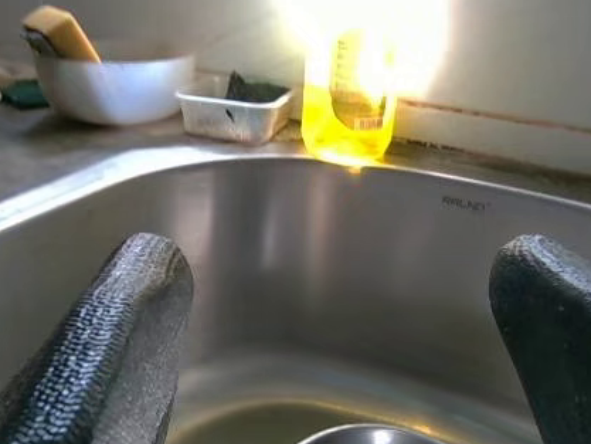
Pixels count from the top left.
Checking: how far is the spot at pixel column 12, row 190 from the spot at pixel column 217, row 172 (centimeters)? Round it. 14 cm
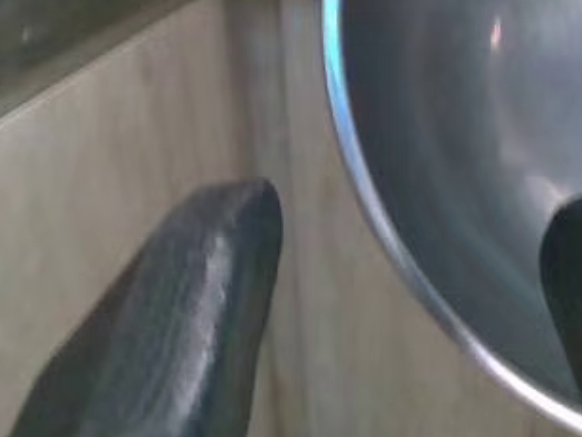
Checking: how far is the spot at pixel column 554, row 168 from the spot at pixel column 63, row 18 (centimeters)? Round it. 37 cm
